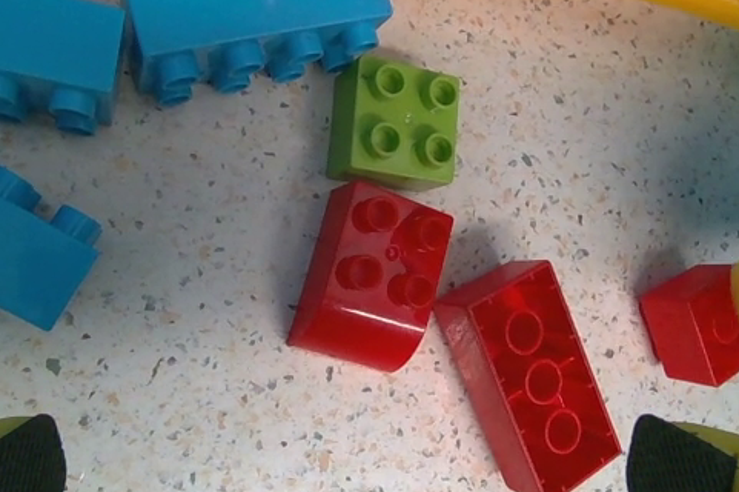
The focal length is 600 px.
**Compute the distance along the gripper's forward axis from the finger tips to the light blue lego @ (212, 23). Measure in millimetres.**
75 millimetres

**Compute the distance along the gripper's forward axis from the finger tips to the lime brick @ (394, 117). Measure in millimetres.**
93 millimetres

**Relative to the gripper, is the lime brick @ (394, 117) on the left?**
no

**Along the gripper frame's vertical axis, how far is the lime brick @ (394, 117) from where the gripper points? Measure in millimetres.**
up 26 millimetres

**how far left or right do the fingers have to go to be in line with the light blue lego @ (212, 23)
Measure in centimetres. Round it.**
left 3 centimetres

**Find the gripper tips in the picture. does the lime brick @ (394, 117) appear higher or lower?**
higher

